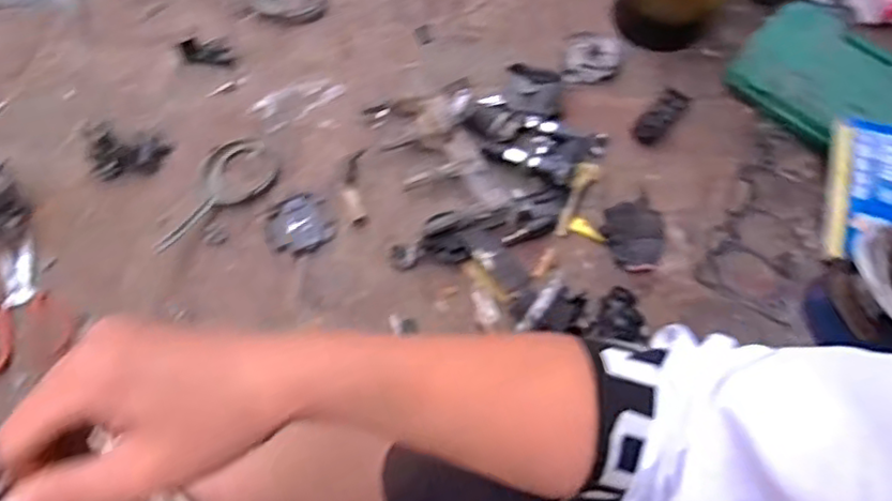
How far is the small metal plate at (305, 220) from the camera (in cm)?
101.3
